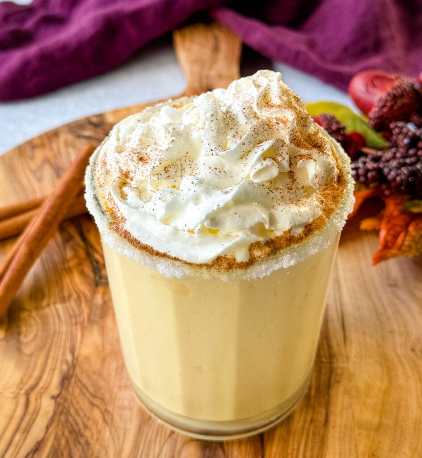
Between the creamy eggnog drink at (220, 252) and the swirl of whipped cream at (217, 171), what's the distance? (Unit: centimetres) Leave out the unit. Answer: 2.8
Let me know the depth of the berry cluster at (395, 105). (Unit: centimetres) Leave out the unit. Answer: 37.5
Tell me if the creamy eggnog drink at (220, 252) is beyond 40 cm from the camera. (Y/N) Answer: N
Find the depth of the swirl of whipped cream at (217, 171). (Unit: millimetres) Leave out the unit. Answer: 256
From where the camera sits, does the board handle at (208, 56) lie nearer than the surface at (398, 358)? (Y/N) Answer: N
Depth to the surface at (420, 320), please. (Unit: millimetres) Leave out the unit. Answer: 322
